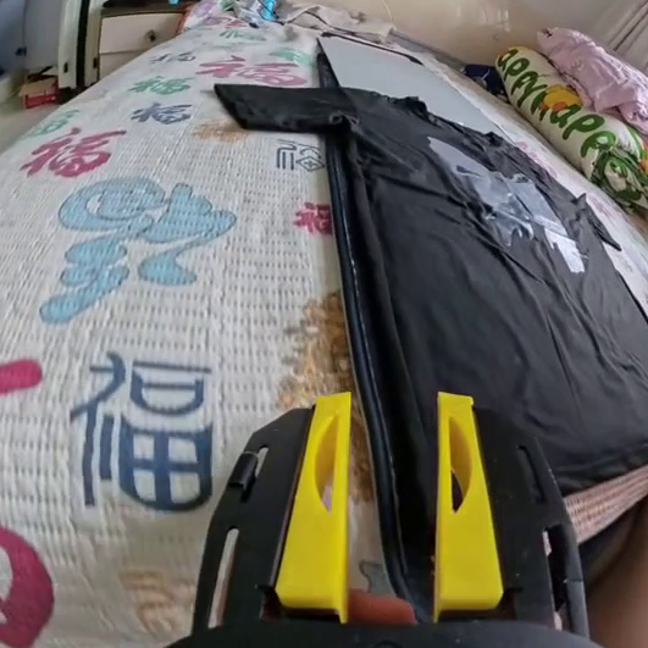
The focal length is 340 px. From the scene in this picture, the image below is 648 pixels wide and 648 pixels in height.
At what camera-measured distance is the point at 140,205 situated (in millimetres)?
371

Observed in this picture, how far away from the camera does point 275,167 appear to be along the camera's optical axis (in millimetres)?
473

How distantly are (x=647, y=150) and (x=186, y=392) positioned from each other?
234.7 cm

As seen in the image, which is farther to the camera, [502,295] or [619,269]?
[619,269]

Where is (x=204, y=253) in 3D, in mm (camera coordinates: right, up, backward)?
(-122, 74, -346)

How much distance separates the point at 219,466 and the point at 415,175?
48.8 cm

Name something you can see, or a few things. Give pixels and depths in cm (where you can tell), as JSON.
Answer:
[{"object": "grey board", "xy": [381, 67]}, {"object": "quilt", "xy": [49, 282]}, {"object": "black short-sleeve shirt", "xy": [488, 282], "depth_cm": 39.1}]

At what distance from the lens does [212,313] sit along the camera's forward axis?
303mm

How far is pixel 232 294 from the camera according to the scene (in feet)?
1.058

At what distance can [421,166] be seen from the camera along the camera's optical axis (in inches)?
21.58

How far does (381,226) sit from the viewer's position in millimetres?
402

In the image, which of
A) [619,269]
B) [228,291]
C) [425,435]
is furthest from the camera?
[619,269]

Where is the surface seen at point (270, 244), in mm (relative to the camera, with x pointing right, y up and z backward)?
(-60, 87, -377)

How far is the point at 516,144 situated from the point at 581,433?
3.775ft

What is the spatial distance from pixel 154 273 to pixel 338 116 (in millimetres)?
441

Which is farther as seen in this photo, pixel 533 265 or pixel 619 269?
pixel 619 269

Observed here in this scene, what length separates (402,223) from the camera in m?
0.417

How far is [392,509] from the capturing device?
8.58 inches
